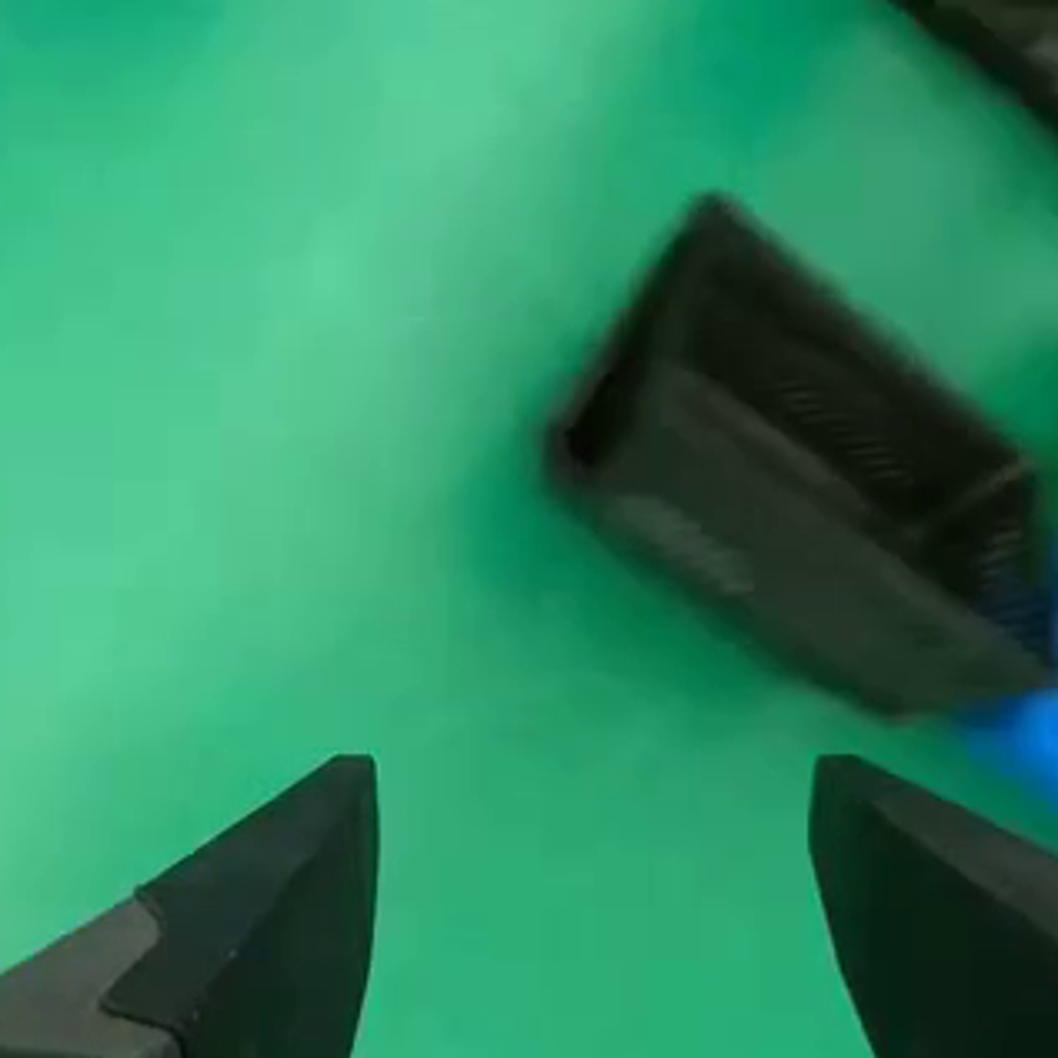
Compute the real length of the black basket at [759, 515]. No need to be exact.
close to 17 centimeters
